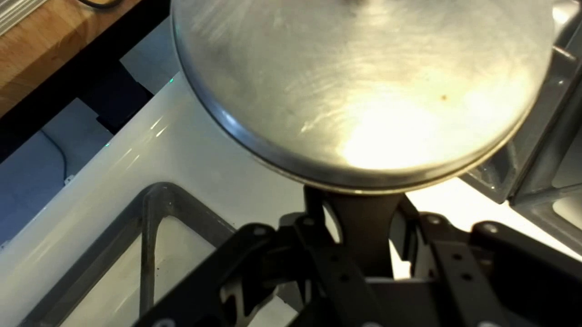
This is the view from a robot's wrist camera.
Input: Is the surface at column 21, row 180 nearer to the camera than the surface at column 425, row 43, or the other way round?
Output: The surface at column 425, row 43, by the look of it.
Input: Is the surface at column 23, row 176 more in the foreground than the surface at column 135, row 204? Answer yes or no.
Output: No.
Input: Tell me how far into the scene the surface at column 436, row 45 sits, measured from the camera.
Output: It's about 0.119 meters away.
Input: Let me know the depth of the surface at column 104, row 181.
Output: Roughly 0.254 meters from the viewpoint.
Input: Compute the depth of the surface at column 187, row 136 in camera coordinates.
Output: That's 0.268 meters.
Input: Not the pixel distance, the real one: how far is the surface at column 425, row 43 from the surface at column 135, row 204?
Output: It's about 0.225 meters.
